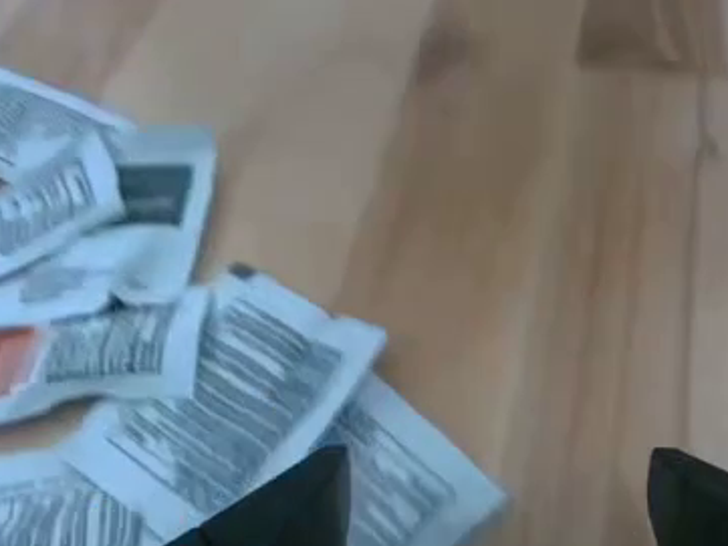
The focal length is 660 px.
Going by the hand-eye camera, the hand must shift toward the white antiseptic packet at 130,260 up.
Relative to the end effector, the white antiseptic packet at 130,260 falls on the left.
